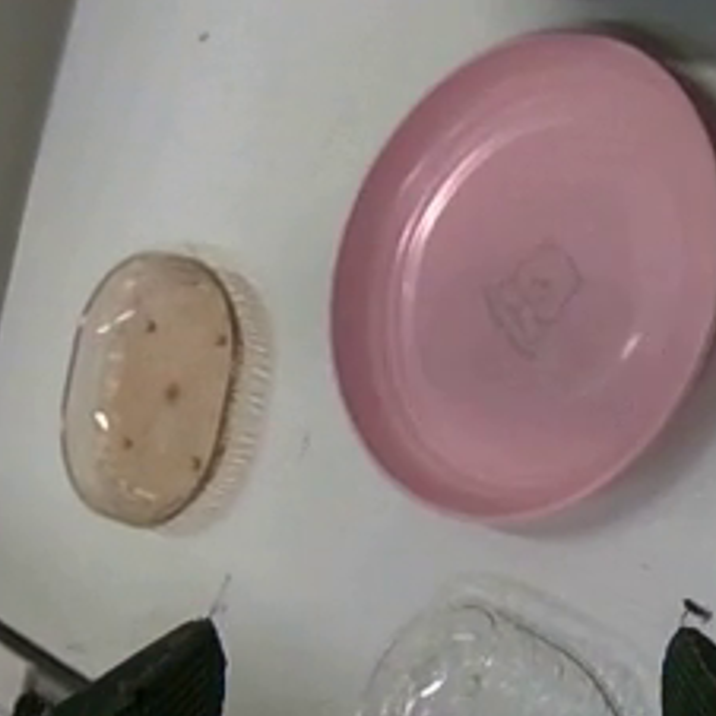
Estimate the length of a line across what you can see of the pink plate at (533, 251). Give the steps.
Real size ≈ 19.7 cm
Edge pixels: (530, 36), (530, 514)
Size in the image = 514 − 36 = 478 px
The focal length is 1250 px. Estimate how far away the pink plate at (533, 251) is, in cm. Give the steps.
Distance from the camera = focal length × real size ÷ size in the image = 1250 × 19.7 ÷ 478 = 51.5 cm
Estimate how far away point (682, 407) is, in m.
0.469
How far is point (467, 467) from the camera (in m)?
0.525
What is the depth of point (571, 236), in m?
0.506
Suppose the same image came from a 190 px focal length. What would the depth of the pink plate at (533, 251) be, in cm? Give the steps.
Distance from the camera = focal length × real size ÷ size in the image = 190 × 19.7 ÷ 478 = 7.8 cm
